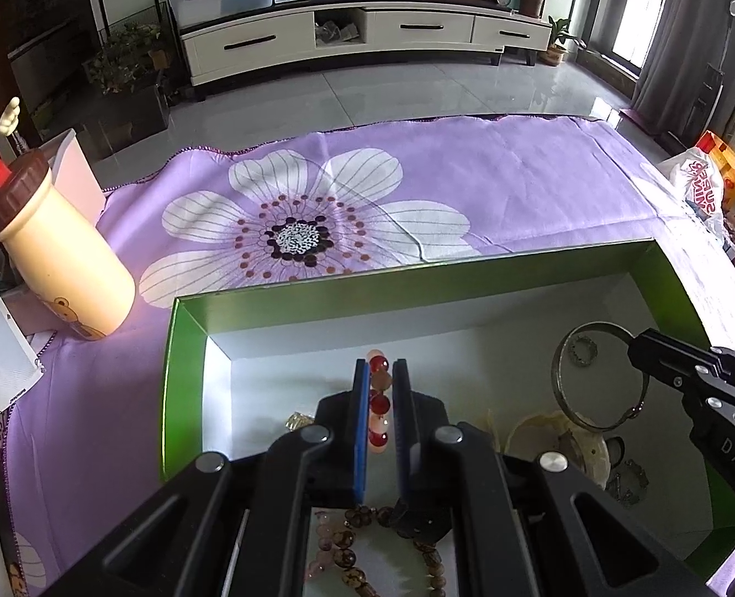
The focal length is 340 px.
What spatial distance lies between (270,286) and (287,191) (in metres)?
0.167

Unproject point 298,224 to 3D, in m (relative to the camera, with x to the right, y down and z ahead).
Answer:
(-0.054, -0.058, 0.258)

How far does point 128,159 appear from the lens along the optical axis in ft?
3.596

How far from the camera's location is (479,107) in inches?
49.37

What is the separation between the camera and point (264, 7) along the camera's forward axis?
1024mm

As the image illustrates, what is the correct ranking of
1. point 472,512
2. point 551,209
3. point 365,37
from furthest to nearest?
point 365,37, point 551,209, point 472,512

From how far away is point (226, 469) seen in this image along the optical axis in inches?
2.55

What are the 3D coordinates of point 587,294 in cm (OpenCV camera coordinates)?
(15.0, -0.1, 19.7)

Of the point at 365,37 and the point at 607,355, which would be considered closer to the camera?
the point at 607,355

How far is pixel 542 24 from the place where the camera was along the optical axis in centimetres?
132.1

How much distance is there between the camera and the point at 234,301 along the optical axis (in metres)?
0.143

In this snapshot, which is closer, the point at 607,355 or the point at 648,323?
the point at 648,323

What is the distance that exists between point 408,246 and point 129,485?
0.256 meters

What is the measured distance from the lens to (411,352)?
199 millimetres

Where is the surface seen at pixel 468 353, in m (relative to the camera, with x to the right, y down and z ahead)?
(0.061, 0.033, 0.198)

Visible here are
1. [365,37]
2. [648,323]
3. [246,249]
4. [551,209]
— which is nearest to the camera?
[648,323]

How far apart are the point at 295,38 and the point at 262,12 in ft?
0.694

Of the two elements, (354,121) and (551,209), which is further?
(354,121)

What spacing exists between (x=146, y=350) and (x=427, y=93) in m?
1.510

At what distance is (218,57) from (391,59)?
867 mm

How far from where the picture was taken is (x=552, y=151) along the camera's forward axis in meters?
0.325

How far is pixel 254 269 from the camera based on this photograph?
23.4 cm

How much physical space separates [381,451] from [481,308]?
3.80 inches
